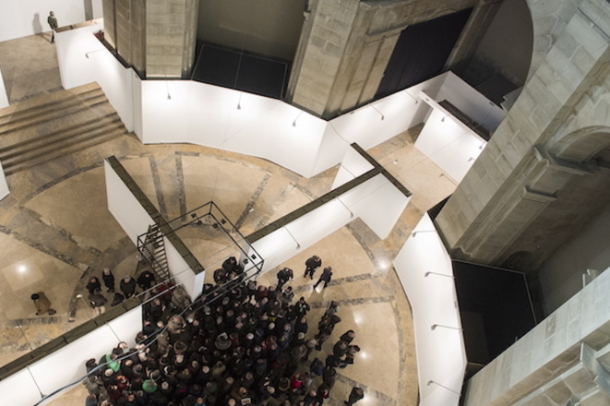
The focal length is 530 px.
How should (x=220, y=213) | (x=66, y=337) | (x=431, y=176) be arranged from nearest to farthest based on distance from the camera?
(x=66, y=337) → (x=220, y=213) → (x=431, y=176)

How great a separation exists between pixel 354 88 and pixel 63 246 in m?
9.68

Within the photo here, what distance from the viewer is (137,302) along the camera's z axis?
11.6 m

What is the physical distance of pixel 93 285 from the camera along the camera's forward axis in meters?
13.0

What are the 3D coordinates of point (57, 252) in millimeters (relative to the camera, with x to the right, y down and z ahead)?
(-6772, 1352, 14317)

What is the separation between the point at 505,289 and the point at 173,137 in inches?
443

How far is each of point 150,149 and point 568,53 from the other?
490 inches

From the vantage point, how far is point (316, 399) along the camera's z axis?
12.4m

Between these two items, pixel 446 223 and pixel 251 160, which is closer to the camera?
pixel 446 223

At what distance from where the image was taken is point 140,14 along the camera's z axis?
14.2m

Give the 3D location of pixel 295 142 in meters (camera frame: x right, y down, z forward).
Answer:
(-0.30, -1.98, 17.27)

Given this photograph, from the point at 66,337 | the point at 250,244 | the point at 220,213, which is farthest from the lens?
the point at 220,213

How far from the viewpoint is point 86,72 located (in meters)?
17.5

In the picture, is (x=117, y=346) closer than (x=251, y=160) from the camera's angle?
Yes

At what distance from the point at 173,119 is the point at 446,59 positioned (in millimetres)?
9941

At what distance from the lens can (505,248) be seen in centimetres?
1365

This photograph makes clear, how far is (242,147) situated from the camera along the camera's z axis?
58.8ft

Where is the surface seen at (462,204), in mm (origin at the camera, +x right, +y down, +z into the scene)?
(4117, 37, 13745)

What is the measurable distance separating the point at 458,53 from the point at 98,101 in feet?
41.8

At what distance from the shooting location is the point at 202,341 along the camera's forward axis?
489 inches

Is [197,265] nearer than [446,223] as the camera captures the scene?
Yes

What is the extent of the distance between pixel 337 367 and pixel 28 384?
725 cm

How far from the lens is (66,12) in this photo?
18.6m
